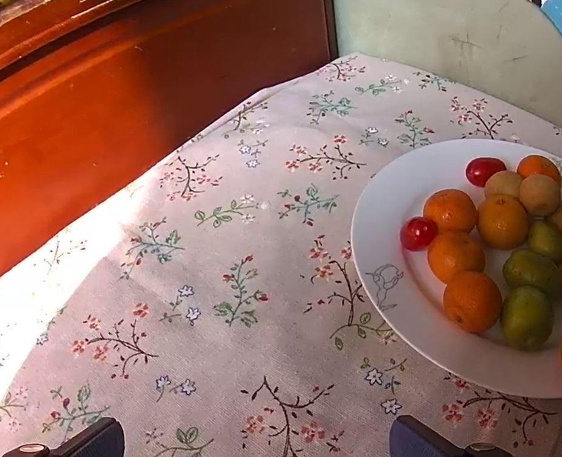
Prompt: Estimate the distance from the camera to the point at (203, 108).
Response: 40.0 cm.

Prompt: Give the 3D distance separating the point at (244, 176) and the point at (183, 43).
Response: 12.7 cm.

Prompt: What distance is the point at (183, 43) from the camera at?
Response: 35.2 cm.

